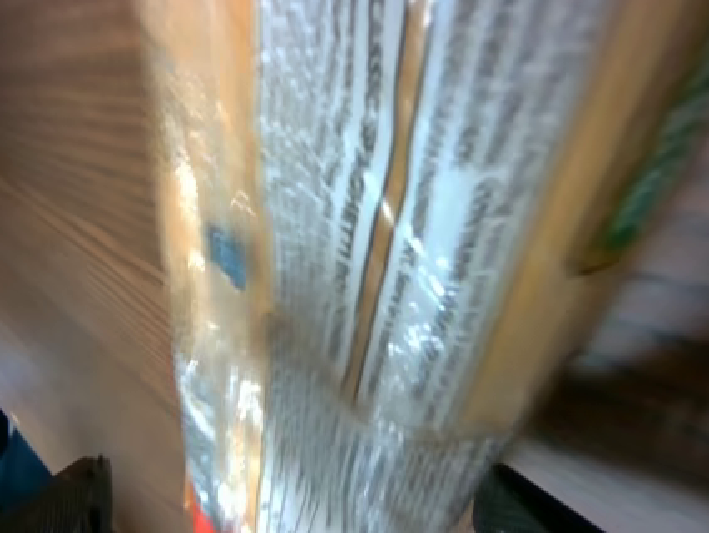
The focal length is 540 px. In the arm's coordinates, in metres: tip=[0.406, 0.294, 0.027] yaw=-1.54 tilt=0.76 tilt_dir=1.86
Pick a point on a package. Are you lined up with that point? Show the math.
Package: pixel (408, 137)
Where the gripper would land, going straight down: (363, 424)
Gap right in the image ≈ 0.000 m
Gap up in the image ≈ 0.057 m
Image right, in the arm's axes = (cos(yaw), sin(yaw)) = (cos(-1.54), sin(-1.54)) = (0.031, -1.000)
Image up, in the arm's axes = (-sin(yaw), cos(yaw)) = (1.000, 0.031)
Move = gap right × image right + gap up × image up = 0.000 × (0.031, -1.000) + 0.057 × (1.000, 0.031) = (0.057, 0.002) m
Target = tip + move = (0.406, 0.294) + (0.057, 0.002) = (0.463, 0.296) m
Distance to move = √(0.057² + 0.002²) = 0.057 m
Lined up (within 0.02 m)? 0.057 ≥ 0.02, so no
